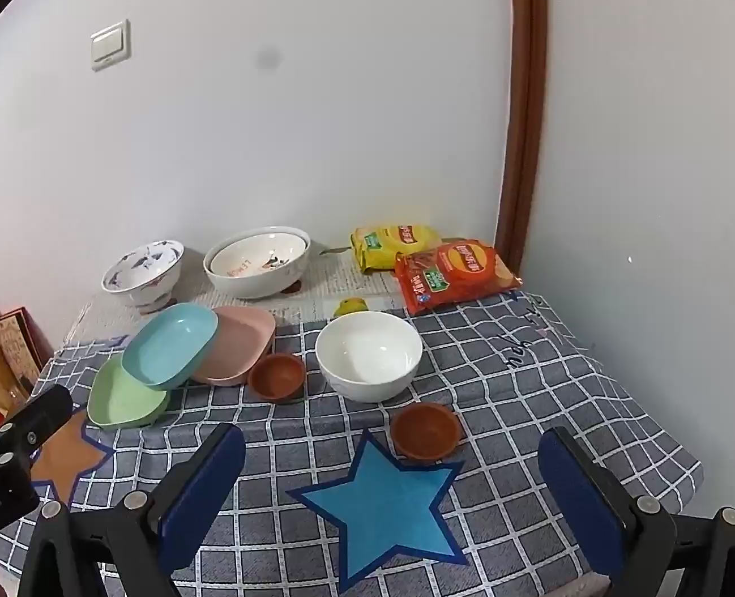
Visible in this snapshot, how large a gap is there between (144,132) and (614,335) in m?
0.945

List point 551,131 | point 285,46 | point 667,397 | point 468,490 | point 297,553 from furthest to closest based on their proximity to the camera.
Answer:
point 551,131 > point 285,46 > point 667,397 > point 468,490 > point 297,553

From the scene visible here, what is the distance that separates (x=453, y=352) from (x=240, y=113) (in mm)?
558

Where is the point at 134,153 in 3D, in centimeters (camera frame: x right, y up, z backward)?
(-46.6, 29.6, -53.8)

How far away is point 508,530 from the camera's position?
0.252 metres

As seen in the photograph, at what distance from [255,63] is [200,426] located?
1.953ft

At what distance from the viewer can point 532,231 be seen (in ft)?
2.311

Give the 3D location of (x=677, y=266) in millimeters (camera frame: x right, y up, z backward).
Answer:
(427, 57, -341)

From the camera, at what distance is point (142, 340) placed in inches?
17.06

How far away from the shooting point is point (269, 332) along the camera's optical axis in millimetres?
483

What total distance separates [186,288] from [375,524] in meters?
0.564

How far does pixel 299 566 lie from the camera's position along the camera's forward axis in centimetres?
23.8

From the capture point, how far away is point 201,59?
480mm

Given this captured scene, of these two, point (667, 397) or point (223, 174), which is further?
point (223, 174)

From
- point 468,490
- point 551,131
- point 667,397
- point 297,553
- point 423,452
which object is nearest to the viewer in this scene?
point 297,553

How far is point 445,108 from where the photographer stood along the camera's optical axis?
24.28 inches

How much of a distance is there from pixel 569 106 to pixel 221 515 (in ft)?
2.635

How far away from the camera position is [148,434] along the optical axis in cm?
33.7

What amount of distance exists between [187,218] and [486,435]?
2.164ft

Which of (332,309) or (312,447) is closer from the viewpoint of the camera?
(312,447)

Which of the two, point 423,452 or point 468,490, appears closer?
point 468,490

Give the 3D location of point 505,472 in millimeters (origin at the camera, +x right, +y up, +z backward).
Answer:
(140, -176, -304)

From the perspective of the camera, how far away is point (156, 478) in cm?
30.3
